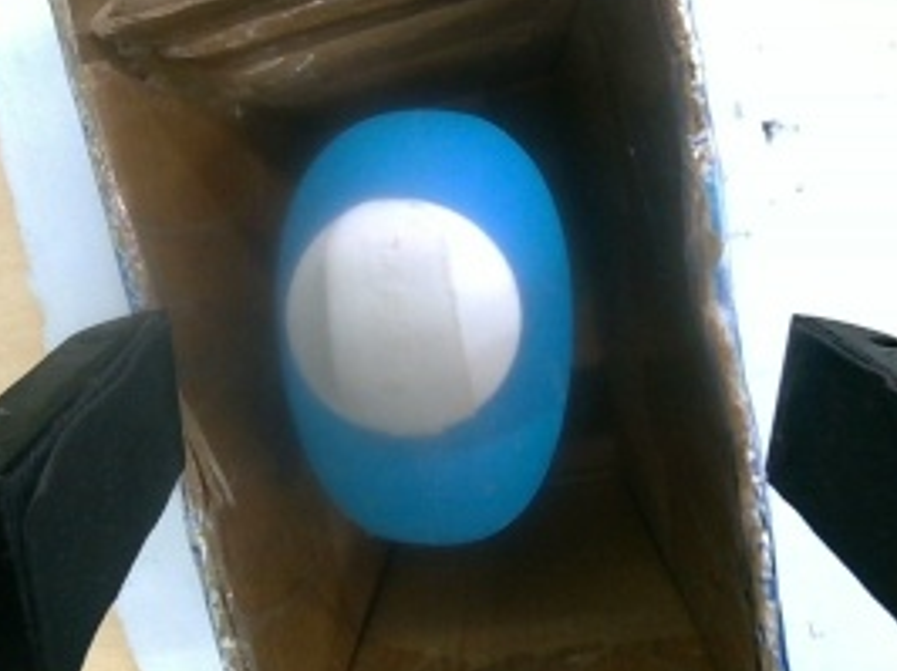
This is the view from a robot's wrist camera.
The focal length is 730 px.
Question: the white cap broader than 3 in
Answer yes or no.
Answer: No.

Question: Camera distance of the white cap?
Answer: The camera sees the white cap at a depth of 3.6 in.

